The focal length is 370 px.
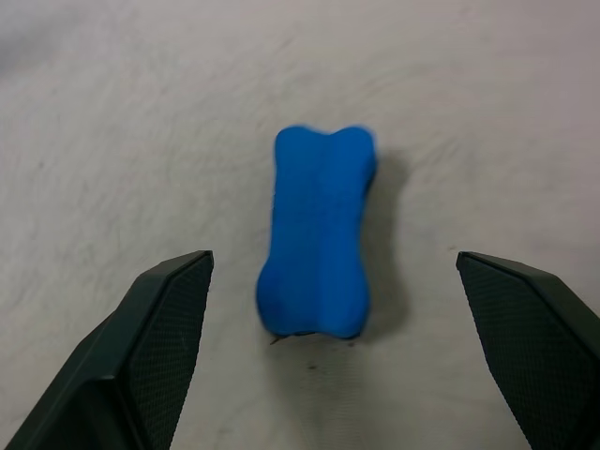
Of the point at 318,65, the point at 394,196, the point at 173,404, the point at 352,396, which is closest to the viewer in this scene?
the point at 173,404

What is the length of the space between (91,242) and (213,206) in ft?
0.176

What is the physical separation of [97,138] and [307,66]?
0.106 meters

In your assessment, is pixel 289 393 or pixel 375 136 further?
pixel 375 136

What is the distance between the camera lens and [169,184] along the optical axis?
16.2cm

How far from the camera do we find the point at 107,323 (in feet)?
0.217

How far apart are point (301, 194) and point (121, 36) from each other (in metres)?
0.158

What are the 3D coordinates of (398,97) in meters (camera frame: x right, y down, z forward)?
(0.045, -0.056, 0.160)

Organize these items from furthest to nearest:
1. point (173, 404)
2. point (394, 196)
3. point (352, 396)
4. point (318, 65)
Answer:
1. point (318, 65)
2. point (394, 196)
3. point (352, 396)
4. point (173, 404)

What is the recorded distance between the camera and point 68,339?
5.50 inches

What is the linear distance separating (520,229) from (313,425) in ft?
0.322

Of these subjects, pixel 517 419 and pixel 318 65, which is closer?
pixel 517 419

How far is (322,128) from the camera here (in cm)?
16.3

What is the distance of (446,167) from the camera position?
145 millimetres

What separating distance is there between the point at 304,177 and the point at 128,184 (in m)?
0.081

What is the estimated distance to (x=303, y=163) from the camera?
0.140m

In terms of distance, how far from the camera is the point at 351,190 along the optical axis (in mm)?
128

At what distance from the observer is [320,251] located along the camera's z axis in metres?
0.121

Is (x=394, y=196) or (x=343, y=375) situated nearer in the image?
(x=343, y=375)

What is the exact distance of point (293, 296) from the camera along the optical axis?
11.5cm

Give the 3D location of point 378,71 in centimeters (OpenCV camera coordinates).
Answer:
(3.8, -7.0, 16.8)

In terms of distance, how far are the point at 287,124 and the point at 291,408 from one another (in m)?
0.115

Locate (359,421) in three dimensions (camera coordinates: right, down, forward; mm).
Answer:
(19, 59, 109)
